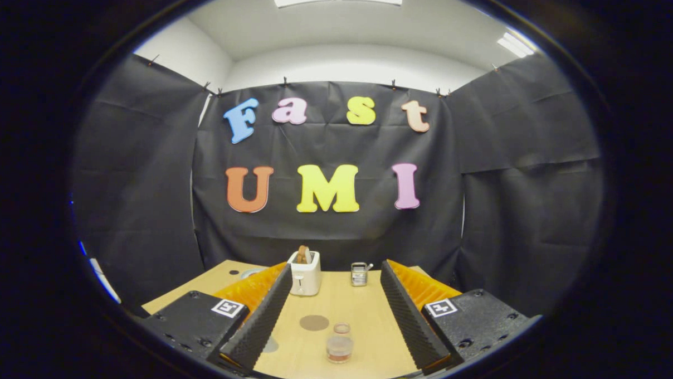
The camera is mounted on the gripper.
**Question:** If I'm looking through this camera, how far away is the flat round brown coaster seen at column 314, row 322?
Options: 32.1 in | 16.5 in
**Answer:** 16.5 in

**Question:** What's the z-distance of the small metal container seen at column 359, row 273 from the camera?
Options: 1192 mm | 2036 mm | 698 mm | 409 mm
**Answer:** 698 mm

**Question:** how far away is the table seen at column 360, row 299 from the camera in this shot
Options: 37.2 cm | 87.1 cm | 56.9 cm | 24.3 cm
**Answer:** 56.9 cm

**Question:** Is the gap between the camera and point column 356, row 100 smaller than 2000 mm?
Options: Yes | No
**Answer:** Yes

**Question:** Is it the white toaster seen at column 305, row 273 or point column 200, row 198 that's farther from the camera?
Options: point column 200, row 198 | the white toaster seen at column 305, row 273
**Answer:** point column 200, row 198

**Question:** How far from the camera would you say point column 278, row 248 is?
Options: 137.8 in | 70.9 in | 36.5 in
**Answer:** 36.5 in

